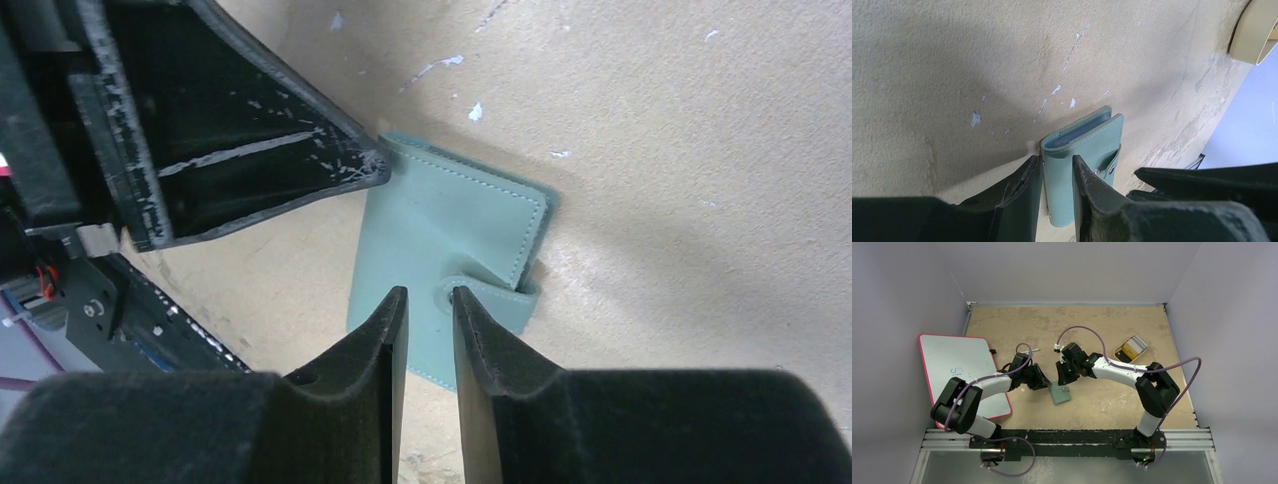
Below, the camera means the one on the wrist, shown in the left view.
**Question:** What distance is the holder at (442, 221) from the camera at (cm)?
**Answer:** 18.1 centimeters

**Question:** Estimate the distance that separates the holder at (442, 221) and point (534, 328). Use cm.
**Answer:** 6.7 centimeters

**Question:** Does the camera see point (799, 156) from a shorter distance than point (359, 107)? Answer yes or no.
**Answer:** yes

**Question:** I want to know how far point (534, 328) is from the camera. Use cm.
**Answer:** 20.1 centimeters

